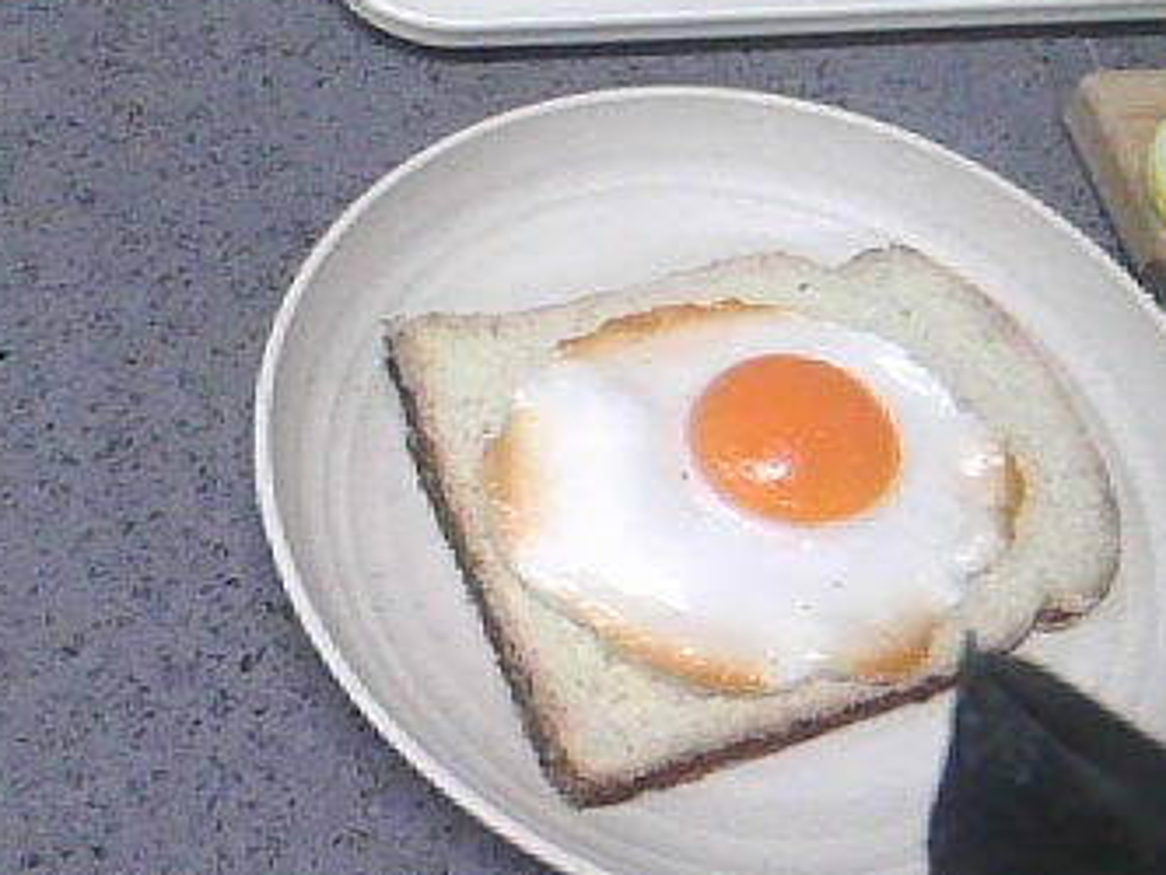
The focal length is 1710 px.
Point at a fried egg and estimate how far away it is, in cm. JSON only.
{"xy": [744, 488], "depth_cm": 33.2}
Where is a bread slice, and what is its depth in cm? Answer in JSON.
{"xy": [618, 729], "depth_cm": 30.9}
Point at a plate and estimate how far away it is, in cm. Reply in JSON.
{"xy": [561, 197], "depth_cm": 39.6}
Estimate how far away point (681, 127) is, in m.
0.398
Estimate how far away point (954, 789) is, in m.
0.103
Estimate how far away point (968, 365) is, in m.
0.363
